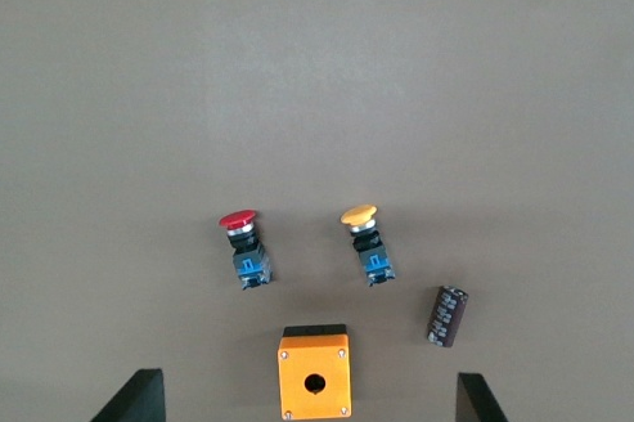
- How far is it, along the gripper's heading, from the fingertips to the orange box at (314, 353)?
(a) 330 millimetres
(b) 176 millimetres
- a
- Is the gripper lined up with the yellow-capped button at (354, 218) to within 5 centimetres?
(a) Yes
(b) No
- a
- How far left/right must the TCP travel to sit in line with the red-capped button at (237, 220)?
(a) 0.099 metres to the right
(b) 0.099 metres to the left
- b
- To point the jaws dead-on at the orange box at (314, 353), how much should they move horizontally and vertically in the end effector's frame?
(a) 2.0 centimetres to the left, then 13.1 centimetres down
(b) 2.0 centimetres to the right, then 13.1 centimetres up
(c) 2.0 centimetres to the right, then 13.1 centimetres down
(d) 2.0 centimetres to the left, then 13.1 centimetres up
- a
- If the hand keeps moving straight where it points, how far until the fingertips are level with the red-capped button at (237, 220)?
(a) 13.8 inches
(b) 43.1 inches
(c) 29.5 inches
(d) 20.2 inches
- a
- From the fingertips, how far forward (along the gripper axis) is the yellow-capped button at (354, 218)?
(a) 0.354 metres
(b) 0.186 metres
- a
